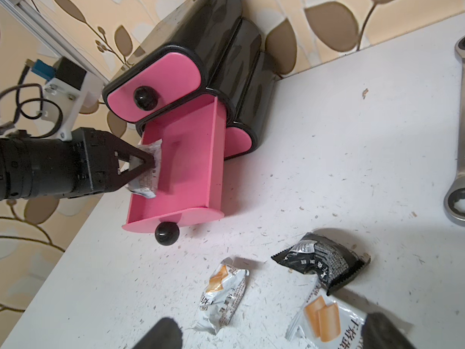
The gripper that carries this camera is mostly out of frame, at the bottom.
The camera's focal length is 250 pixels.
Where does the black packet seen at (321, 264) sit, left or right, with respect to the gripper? right
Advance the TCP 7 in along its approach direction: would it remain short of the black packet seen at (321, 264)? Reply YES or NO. NO
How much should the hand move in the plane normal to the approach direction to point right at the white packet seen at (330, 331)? 2 in to the right and 4 in down
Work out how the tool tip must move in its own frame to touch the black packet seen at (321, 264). 2 in to the right, 3 in down and 5 in forward
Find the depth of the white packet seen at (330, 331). 8 in
